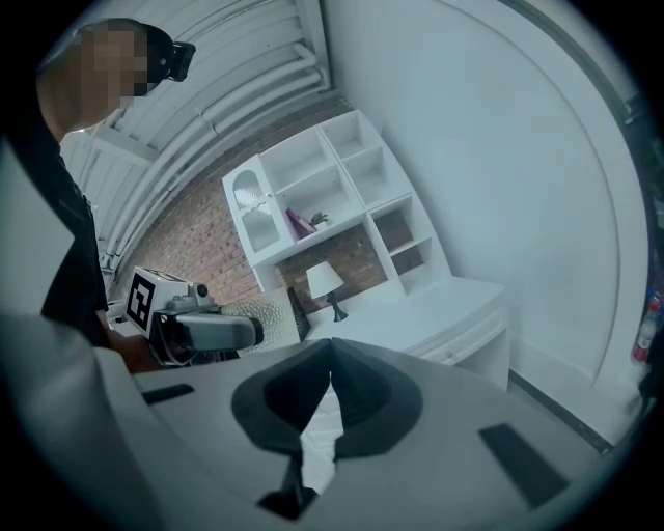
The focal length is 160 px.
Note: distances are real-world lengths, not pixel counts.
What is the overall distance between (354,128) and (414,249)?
3.064ft

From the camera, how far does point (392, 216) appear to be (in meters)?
1.024

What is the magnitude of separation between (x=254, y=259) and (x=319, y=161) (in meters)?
0.815

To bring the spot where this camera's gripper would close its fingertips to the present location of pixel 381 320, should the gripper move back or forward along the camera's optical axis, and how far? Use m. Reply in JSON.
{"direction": "forward", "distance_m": 0.566}

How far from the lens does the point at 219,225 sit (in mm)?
1184

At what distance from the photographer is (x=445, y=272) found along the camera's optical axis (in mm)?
745

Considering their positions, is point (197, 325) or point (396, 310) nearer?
point (197, 325)

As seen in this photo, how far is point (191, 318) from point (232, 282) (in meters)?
1.292

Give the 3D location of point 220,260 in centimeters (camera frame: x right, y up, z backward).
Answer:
(-96.7, 1.8, -118.8)

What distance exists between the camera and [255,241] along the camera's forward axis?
0.832 metres

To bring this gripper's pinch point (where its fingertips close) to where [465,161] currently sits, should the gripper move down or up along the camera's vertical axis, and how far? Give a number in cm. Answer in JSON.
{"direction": "up", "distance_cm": 48.0}

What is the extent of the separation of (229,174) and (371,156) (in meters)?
0.906

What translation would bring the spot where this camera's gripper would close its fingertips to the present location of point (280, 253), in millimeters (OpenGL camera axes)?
(-282, 105, -740)

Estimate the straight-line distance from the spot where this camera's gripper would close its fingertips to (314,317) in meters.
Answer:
0.990

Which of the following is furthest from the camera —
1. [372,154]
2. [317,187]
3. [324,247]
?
[324,247]

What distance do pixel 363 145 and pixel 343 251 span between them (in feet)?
2.560

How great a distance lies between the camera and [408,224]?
955 mm

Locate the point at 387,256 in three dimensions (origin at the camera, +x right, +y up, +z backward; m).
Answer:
(0.281, 0.032, -0.777)

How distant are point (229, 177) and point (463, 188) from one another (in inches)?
51.47

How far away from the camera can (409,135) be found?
2.267 ft

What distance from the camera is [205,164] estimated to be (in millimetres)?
1183

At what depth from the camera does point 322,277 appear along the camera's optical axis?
0.886m

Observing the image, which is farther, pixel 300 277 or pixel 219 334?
pixel 300 277

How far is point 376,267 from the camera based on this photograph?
1082 mm

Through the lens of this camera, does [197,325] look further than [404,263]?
No

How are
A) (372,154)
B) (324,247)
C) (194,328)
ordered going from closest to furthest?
1. (194,328)
2. (372,154)
3. (324,247)

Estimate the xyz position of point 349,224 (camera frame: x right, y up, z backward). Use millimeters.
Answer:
(98, 228, -914)
